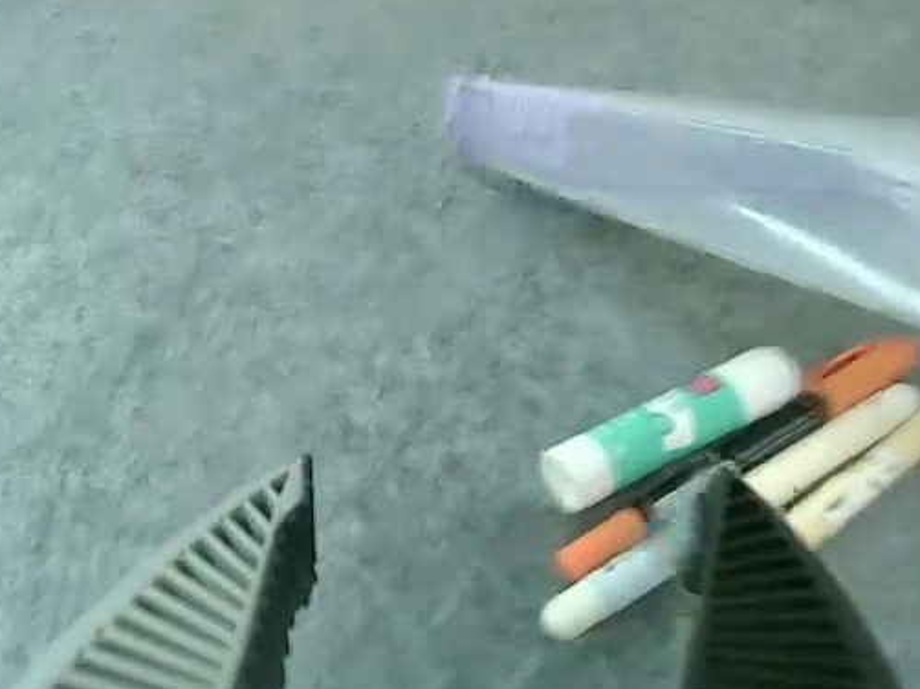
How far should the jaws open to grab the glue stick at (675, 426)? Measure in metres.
Somewhere near 0.02 metres.
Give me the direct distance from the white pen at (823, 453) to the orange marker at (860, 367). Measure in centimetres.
My estimate is 4 centimetres.
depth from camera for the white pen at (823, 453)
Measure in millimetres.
Roughly 243 millimetres.
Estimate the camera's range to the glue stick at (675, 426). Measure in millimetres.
240 millimetres.
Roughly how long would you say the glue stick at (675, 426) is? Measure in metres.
I'd put the glue stick at (675, 426) at 0.09 metres.
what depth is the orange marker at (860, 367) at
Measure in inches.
Close to 10 inches.
